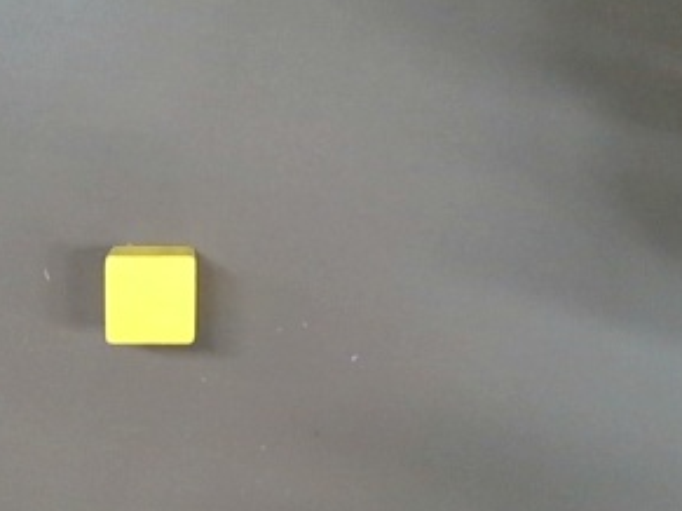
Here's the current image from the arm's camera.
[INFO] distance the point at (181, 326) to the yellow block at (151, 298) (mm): 23
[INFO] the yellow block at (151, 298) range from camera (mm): 489
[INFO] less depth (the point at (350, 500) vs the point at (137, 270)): point at (137, 270)
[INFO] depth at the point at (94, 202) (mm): 526
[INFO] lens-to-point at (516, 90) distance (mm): 552
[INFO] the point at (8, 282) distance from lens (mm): 524
